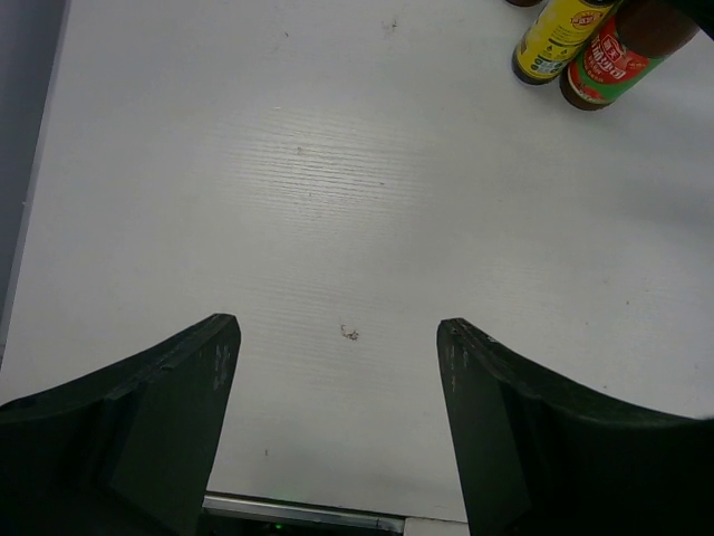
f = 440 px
<question>Along the tool's pointing axis, how far past the tip is the bottle located at (645, 30)? Report lengths in cm. No need to be exact.</question>
<answer>21</answer>
<question>Looking at the image, how far left or right of the fingertips is the bottle located at (645, 30)? Report lengths in cm. No need to be exact. Positive means right.</question>
<answer>19</answer>
